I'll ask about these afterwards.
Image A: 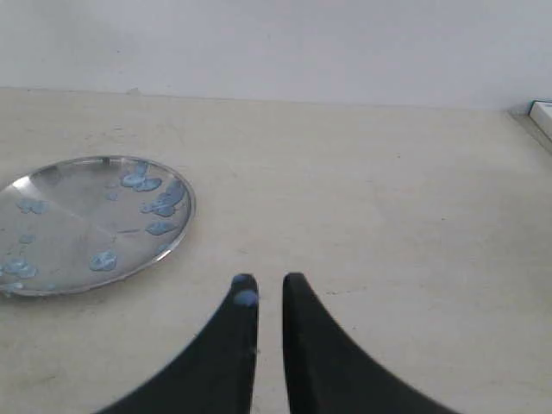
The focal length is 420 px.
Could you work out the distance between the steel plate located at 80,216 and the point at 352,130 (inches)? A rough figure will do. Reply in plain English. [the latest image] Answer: ~14 in
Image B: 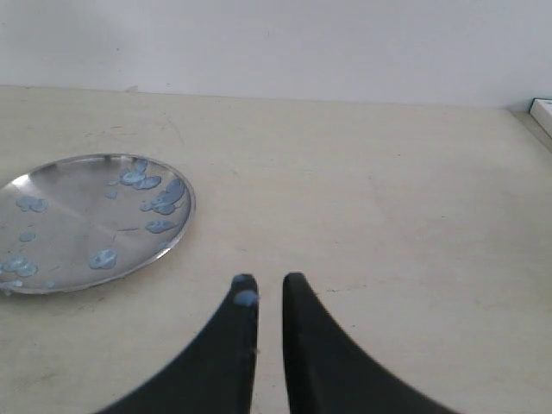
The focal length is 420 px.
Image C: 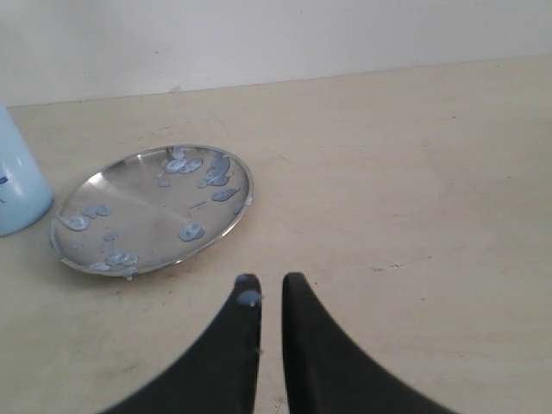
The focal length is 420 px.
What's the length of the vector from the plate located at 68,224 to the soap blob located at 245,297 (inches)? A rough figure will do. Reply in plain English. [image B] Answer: About 13 in apart.
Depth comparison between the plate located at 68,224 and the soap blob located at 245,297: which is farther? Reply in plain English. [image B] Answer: The plate.
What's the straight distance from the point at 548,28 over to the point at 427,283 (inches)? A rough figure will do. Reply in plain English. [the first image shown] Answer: About 18 in apart.
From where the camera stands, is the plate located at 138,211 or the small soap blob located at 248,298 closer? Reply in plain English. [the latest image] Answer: The small soap blob is closer to the camera.
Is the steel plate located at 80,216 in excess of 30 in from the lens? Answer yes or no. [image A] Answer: No
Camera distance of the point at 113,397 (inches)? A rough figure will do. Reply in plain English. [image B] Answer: It's 10 in away.
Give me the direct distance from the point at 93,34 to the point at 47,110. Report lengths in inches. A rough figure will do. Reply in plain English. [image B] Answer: Estimated: 5 in.
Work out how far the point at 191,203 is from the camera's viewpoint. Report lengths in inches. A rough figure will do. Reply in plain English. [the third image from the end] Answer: 16 in.
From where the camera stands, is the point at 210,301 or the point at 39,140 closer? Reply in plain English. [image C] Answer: The point at 210,301 is in front.
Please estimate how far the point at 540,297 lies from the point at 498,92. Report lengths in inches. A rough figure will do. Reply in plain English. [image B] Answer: About 16 in, straight-line.
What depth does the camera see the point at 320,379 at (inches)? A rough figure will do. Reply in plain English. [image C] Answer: Roughly 3 in from the viewpoint.
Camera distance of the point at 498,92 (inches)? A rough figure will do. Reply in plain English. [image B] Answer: It's 25 in away.
